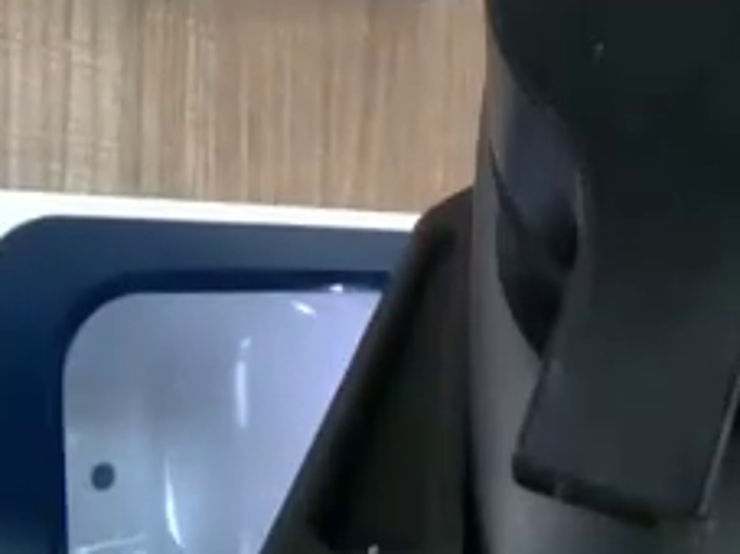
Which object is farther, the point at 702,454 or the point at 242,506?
the point at 242,506

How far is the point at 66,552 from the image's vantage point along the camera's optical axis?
14.5 centimetres

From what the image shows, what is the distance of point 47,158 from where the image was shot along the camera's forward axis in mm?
215

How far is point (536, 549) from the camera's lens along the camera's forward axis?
77mm

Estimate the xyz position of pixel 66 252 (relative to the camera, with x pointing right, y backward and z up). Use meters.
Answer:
(-0.037, -0.144, 0.003)

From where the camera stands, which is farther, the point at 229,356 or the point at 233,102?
the point at 233,102

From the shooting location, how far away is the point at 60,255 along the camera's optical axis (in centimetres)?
14.4

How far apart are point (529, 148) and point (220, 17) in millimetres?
191

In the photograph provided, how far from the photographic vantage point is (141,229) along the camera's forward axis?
15.0 cm

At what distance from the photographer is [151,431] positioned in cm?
15.8

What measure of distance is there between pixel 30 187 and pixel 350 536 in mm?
144

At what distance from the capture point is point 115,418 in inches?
6.05

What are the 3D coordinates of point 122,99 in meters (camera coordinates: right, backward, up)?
(-0.048, -0.226, 0.036)

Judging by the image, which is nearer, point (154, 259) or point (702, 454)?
point (702, 454)

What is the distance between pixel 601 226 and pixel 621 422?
0.011m

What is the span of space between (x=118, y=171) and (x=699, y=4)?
17.7 centimetres

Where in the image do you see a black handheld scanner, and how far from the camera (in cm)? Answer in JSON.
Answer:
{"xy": [728, 122], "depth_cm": 5.9}

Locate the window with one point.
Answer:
[226, 510]

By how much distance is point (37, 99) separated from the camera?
0.700 ft
